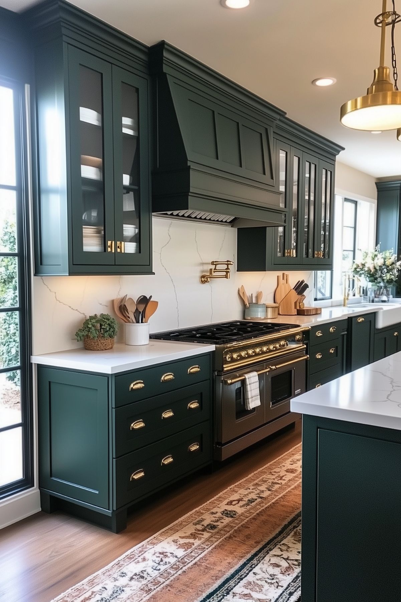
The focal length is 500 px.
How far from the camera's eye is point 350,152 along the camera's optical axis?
5.79 metres

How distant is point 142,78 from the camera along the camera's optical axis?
3.09 metres

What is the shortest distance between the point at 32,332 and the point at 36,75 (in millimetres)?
1403

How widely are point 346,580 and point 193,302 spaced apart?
2557mm

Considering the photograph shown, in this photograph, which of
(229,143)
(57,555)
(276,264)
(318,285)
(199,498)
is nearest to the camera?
(57,555)

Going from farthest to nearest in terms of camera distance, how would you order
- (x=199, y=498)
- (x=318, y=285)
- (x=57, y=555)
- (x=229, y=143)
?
(x=318, y=285)
(x=229, y=143)
(x=199, y=498)
(x=57, y=555)

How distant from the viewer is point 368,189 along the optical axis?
7.21m

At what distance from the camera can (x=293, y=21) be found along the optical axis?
2688 millimetres

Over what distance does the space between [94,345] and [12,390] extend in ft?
1.68

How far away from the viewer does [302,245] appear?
502cm

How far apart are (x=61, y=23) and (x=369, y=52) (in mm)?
1832

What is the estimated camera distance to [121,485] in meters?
2.59

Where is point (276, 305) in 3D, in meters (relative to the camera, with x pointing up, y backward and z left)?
(-0.04, -4.78, -0.73)

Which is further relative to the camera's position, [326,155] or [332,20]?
[326,155]

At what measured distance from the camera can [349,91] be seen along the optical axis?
149 inches

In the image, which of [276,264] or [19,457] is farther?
[276,264]

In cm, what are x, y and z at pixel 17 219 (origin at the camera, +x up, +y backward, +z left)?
(45, -276, 101)

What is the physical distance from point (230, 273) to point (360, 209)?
3.57m

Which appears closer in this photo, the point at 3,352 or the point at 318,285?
the point at 3,352

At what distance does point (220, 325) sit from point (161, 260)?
85 cm

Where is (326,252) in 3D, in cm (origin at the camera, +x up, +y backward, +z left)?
(53, -552, -139)

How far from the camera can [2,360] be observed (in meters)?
2.73

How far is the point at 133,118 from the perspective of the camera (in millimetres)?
3064
